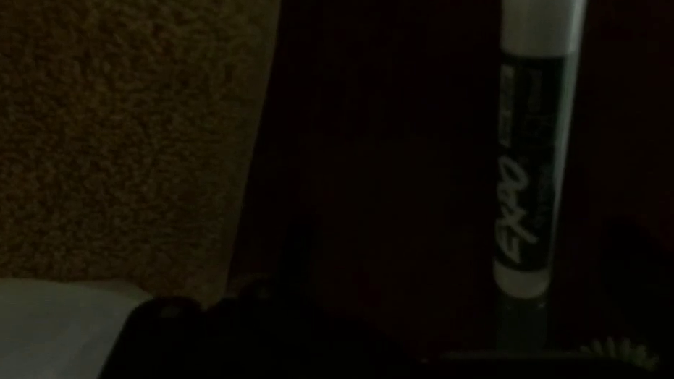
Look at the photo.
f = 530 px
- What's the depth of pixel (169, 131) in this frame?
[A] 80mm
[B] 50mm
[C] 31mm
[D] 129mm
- [D] 129mm
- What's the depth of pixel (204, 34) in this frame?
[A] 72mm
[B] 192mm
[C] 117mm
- [C] 117mm
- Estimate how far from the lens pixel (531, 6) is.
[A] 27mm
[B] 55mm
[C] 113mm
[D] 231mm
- [C] 113mm
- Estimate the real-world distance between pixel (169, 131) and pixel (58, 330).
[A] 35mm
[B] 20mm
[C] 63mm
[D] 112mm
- [C] 63mm
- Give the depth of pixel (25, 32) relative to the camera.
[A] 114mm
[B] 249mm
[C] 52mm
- [A] 114mm
